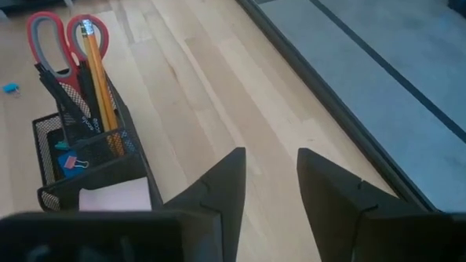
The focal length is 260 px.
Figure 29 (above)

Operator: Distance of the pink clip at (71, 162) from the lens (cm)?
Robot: I'd say 29.9 cm.
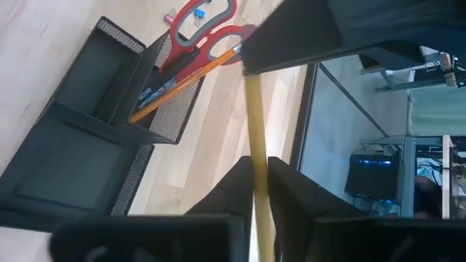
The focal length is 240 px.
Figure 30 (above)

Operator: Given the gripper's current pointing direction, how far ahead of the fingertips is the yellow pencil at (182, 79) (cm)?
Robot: 16.0 cm from the fingertips.
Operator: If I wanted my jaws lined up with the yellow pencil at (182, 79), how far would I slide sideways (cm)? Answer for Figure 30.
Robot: Looks like 6.3 cm to the left.
